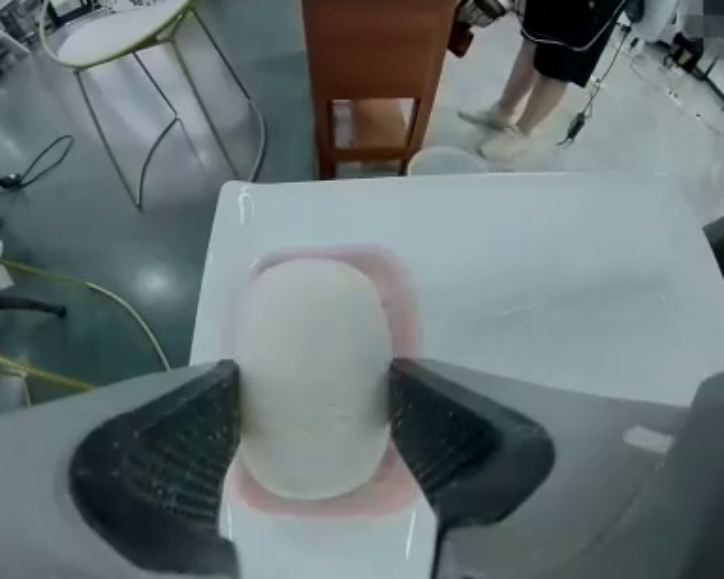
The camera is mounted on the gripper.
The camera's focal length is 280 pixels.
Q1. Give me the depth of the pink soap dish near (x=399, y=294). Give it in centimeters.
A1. Close to 15.9 cm.

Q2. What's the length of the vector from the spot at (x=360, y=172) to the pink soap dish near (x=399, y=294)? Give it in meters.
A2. 1.066 m

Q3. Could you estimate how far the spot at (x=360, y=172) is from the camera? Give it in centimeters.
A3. About 110.8 cm.

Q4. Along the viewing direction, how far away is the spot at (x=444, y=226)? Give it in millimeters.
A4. Estimated at 175 mm.

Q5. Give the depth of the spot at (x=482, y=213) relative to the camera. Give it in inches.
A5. The spot at (x=482, y=213) sits about 7.1 in away.

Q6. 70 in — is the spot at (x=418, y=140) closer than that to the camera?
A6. Yes.

